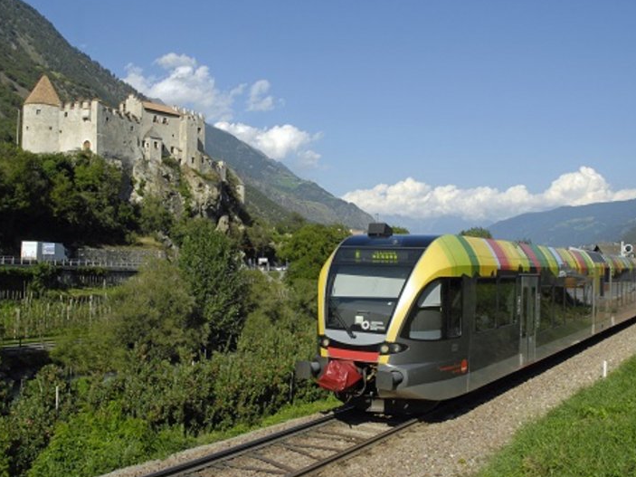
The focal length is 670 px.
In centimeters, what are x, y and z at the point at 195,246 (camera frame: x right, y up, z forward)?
(-892, -60, 4873)

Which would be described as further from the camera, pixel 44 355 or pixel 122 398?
pixel 44 355

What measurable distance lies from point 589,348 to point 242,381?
12459 mm

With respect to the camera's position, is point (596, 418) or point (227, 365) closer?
point (596, 418)

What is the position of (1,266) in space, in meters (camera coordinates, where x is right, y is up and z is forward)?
(-24.88, -2.21, 51.92)

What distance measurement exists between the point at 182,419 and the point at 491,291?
846cm

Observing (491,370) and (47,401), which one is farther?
(47,401)

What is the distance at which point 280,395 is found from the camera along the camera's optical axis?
17.8 meters

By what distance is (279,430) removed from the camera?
1190cm

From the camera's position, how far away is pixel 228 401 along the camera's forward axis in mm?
16905

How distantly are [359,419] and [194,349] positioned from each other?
2877 centimetres

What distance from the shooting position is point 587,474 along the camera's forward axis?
702 centimetres

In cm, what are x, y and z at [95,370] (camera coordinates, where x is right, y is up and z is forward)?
(-1194, -709, 3563)

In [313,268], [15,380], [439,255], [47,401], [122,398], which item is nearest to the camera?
[439,255]

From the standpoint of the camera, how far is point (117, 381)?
19845mm

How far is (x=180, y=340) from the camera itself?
1548 inches

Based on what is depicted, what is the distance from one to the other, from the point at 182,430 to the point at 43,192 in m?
62.2

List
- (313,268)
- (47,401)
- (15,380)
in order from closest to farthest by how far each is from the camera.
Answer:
(47,401) → (15,380) → (313,268)

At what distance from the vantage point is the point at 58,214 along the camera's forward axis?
7179 centimetres

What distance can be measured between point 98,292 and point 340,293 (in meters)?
49.0

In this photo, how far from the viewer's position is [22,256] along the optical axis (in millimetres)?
61158

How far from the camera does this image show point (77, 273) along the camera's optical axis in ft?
196

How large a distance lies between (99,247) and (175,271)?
116 feet
